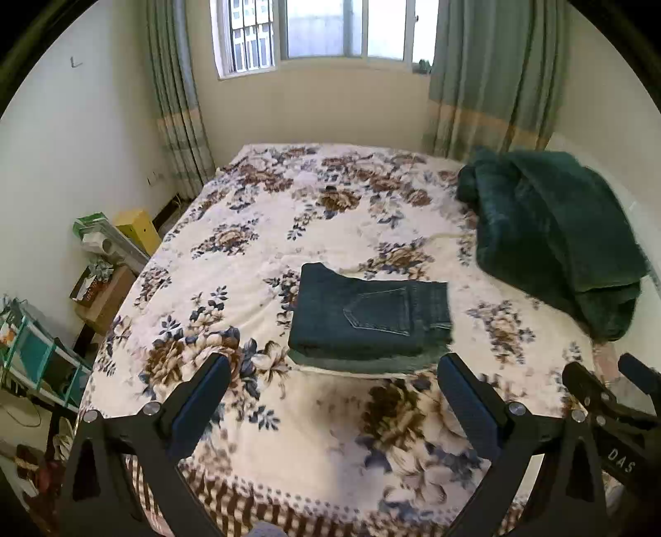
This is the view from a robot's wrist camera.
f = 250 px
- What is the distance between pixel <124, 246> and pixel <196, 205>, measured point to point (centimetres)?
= 60.1
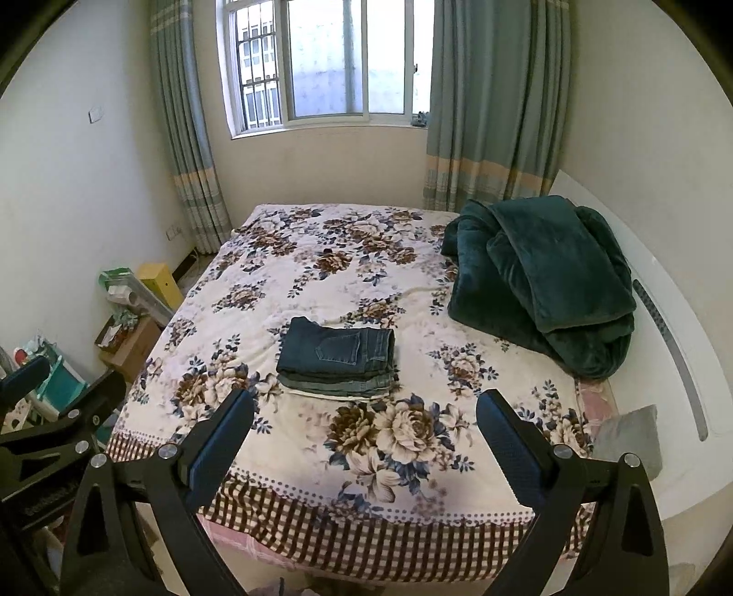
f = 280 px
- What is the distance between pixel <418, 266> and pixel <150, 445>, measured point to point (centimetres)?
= 131.6
